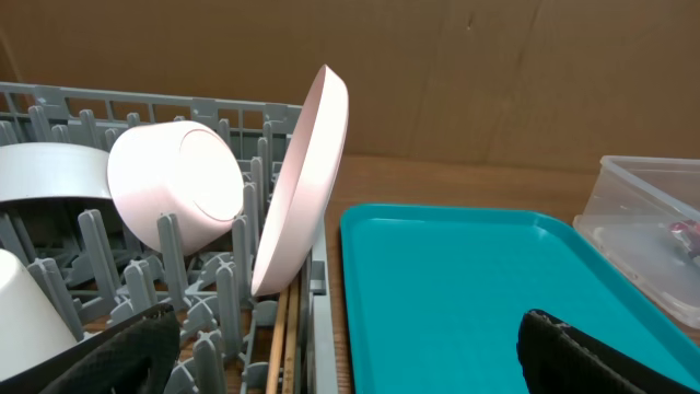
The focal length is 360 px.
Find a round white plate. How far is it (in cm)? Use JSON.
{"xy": [312, 158], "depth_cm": 20.0}
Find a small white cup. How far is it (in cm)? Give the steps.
Location: (173, 171)
Opposite edges: (146, 125), (206, 244)
Apparent span = sqrt((206 - 146)^2 + (244 - 125)^2) = 133 px
Real span: about 10.5 cm
Depth = focal length * real span / apparent span = 360 * 10.5 / 133 = 28.4 cm
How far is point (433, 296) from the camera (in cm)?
34.2
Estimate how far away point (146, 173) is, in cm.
25.6
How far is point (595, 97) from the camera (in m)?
0.600
